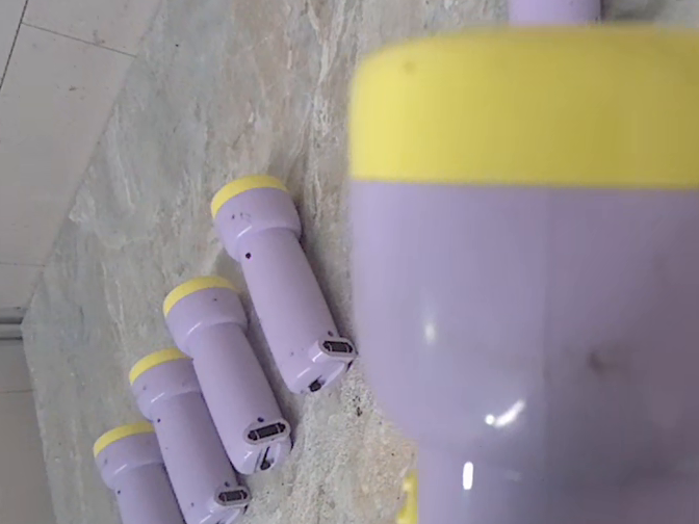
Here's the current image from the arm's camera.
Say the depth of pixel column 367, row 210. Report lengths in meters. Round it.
about 0.07 meters

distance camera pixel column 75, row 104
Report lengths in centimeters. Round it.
about 72 centimeters

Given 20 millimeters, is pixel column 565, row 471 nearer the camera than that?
no

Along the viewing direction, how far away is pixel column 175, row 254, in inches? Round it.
about 24 inches

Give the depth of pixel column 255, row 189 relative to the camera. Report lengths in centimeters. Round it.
about 45 centimeters

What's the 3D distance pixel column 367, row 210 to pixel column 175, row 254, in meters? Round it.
about 0.57 meters

